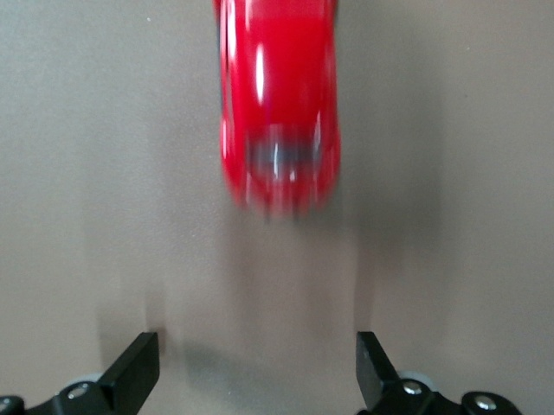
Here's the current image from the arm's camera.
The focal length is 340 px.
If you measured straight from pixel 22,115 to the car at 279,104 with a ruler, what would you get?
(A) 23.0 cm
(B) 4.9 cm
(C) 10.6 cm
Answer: C
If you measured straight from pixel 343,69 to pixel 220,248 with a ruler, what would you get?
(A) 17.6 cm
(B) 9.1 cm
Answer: B
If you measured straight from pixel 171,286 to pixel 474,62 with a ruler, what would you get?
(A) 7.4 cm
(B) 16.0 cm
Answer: B
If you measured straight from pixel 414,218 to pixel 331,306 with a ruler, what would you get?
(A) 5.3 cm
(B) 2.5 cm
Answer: A
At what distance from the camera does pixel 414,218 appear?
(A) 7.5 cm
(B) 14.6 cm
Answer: B
